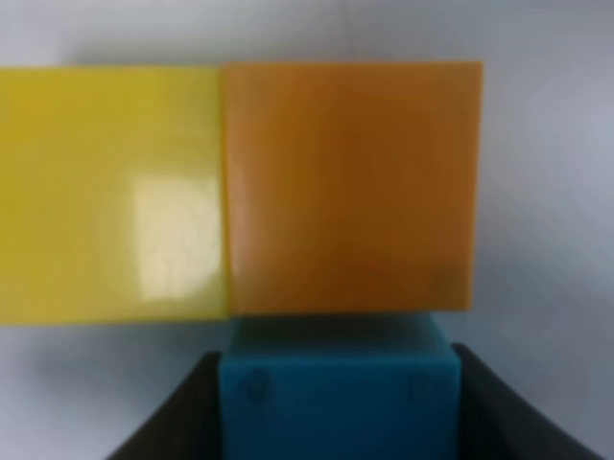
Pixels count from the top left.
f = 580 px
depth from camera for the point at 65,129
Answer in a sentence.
From the lens, the point at 65,129 is about 3.7 inches away.

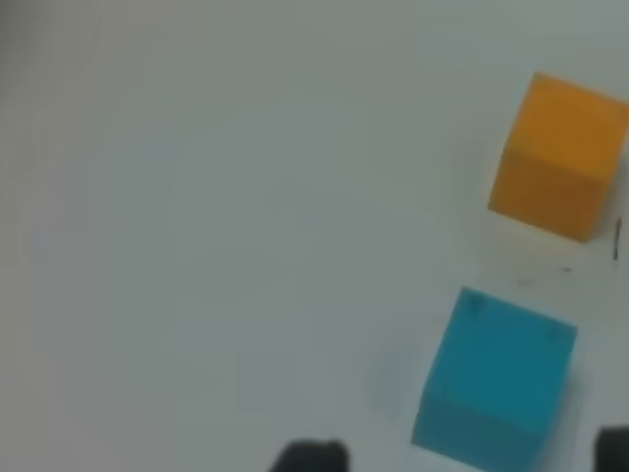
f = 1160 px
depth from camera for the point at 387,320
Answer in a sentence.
From the lens, the point at 387,320 is about 16.3 inches away.

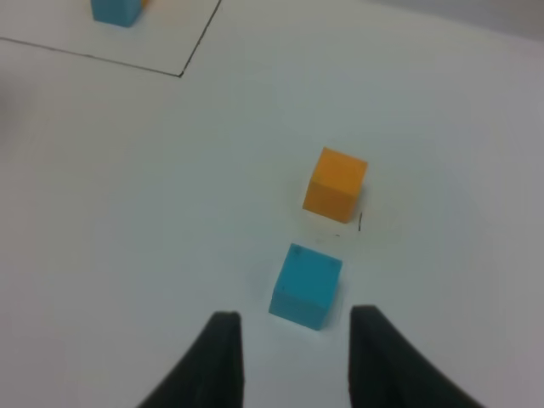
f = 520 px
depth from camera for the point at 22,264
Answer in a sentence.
From the lens, the point at 22,264 is about 15.1 inches away.

